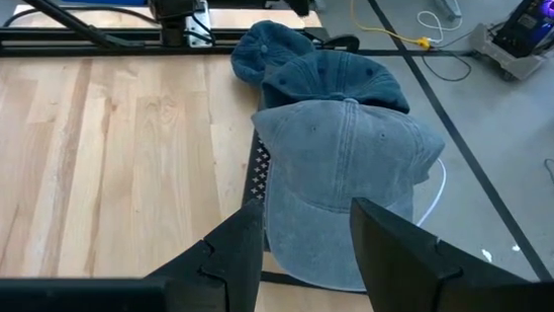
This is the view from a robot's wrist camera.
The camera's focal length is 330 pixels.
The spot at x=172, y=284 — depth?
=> 36 millimeters
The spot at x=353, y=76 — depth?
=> 439 millimeters
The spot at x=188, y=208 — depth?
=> 544 millimeters
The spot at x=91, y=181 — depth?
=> 545 millimeters
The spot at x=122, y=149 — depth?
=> 590 millimeters
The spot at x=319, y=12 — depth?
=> 2516 millimeters
